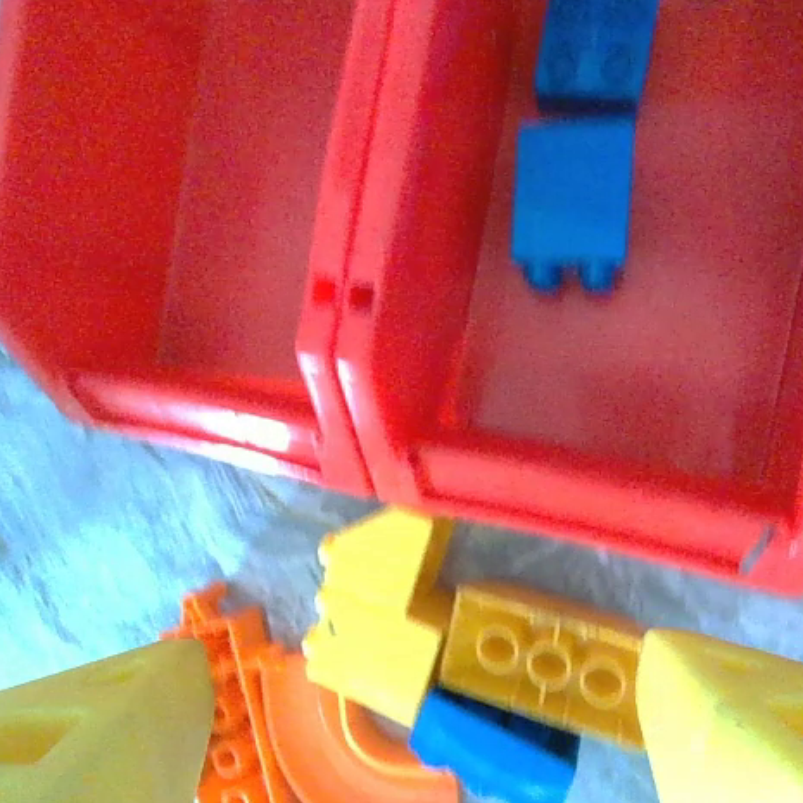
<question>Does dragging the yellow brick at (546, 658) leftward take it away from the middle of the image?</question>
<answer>no</answer>
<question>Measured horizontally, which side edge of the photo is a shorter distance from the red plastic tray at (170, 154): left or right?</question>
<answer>left</answer>
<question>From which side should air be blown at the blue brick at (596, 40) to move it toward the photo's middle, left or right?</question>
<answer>right</answer>
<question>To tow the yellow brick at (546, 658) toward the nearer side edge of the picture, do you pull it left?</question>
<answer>no</answer>
